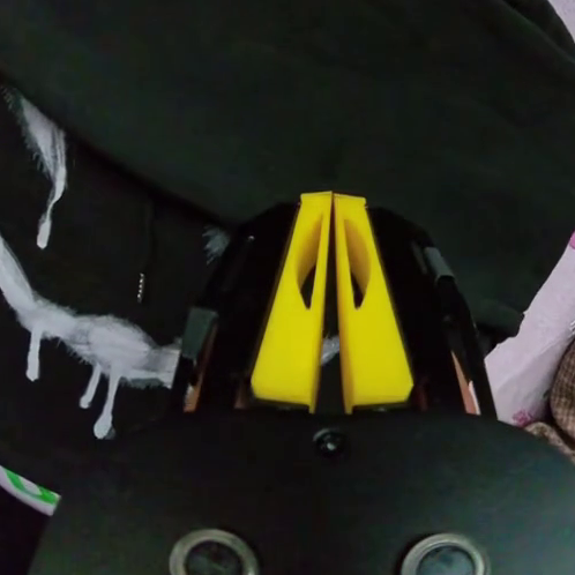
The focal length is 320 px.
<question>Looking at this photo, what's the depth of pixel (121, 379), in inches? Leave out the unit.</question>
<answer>9.2</answer>
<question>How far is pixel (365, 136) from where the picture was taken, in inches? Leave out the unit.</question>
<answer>6.3</answer>
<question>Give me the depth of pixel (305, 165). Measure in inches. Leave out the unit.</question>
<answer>6.6</answer>
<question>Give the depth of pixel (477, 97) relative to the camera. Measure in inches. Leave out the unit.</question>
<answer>5.8</answer>
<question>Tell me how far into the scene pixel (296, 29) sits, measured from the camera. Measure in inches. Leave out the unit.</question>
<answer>5.2</answer>
